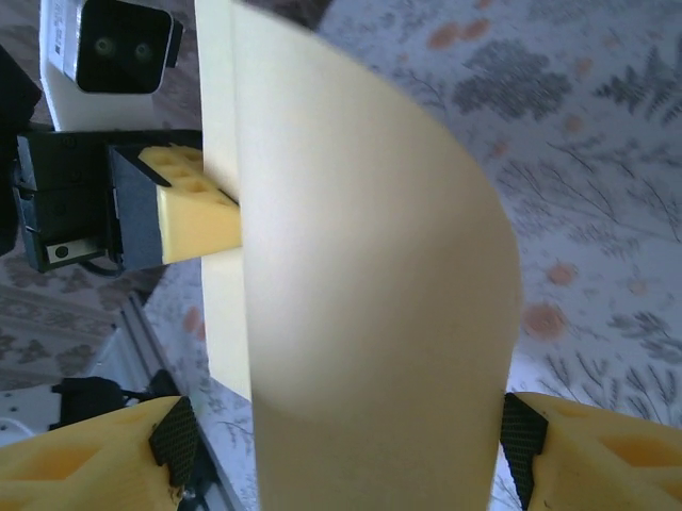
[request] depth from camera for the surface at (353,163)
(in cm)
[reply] 7.5 cm
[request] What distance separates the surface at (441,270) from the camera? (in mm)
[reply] 80 mm
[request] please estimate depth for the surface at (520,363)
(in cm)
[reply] 30.7 cm
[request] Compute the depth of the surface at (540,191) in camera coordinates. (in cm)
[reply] 34.4 cm
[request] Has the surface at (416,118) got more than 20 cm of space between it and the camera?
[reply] no
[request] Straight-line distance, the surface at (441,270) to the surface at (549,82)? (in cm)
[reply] 37.6 cm
